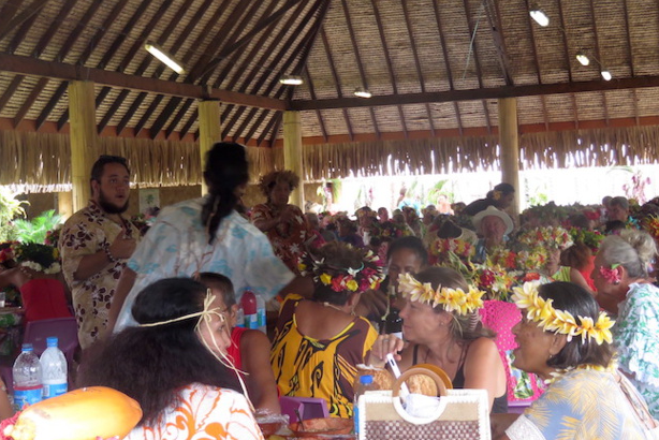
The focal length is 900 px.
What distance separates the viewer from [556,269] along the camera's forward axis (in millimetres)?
6769

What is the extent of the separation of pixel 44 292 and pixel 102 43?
5.81 metres

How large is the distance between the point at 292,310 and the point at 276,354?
0.73ft

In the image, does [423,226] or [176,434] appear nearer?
[176,434]

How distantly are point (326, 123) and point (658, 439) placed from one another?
16.5 metres

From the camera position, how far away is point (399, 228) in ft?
33.7

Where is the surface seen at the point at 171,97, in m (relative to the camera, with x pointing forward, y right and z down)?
(15.58, -2.73, -2.12)

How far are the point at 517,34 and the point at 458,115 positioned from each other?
287cm

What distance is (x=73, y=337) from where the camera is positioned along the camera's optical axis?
6.45 m

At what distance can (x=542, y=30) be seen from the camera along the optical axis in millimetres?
15318

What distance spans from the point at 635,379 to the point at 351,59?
12947 millimetres

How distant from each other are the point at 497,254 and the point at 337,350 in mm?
2846

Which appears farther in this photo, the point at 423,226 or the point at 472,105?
the point at 472,105

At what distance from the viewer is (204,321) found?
98.7 inches

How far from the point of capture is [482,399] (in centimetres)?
199

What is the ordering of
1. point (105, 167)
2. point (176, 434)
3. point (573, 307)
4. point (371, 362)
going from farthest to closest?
point (105, 167)
point (371, 362)
point (573, 307)
point (176, 434)

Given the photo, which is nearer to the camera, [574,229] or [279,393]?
[279,393]

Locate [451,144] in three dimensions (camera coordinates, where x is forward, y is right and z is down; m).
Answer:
(18.23, 2.46, -1.53)

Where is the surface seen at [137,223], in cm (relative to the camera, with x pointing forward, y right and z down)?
(519, -110, 2)

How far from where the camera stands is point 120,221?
4.88m

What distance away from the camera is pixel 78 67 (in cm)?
1090

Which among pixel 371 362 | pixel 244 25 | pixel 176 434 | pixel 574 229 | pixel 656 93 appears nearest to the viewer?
pixel 176 434

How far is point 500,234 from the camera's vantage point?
8126 mm
